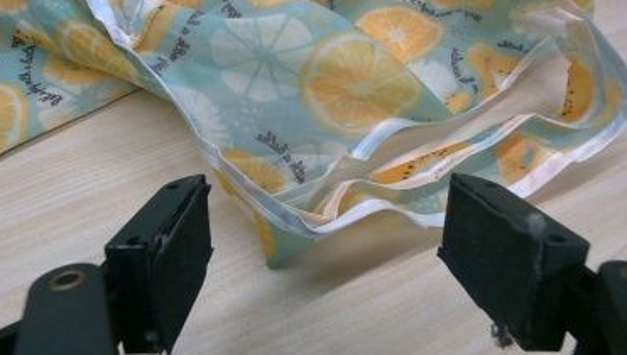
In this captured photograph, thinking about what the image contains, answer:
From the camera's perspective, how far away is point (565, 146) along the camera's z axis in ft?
0.514

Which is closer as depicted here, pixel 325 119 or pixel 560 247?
pixel 560 247

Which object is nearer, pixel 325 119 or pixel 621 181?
pixel 325 119

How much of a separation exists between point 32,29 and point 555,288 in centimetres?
22.0

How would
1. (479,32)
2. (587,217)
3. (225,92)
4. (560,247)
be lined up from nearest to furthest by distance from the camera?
(560,247)
(225,92)
(587,217)
(479,32)

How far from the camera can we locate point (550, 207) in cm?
16.2

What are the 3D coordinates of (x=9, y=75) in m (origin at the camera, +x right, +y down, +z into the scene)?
(-0.154, -0.052, 0.177)

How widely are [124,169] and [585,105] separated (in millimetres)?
202

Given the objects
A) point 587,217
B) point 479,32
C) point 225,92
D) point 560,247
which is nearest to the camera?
point 560,247

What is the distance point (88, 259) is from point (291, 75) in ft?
0.345

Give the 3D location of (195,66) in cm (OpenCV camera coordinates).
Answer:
(-4.5, -4.2, 13.5)

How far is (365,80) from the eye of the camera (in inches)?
5.04

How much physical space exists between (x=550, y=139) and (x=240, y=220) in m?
0.137

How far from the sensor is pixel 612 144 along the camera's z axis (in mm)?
180

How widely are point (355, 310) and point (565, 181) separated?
112 mm

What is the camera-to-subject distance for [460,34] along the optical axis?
0.647 ft

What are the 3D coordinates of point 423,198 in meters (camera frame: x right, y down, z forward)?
(0.046, 0.009, 0.155)

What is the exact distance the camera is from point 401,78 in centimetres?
12.8

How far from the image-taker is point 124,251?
63 millimetres

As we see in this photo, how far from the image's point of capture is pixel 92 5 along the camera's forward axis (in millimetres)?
140

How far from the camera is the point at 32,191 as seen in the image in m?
0.152

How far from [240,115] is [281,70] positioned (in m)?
0.022

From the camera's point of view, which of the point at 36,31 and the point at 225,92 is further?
the point at 36,31
